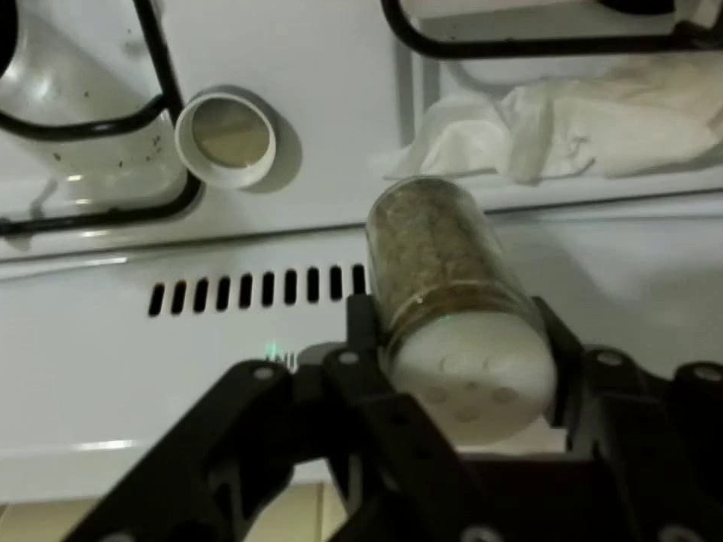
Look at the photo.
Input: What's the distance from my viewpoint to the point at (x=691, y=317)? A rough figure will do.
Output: 24 centimetres, roughly.
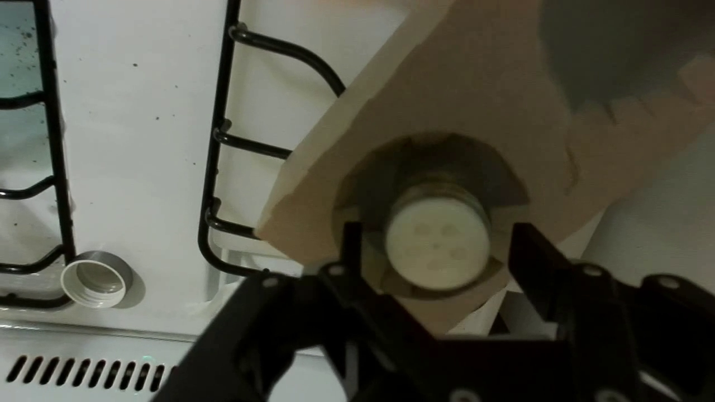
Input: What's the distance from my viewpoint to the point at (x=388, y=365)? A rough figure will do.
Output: 8 centimetres, roughly.
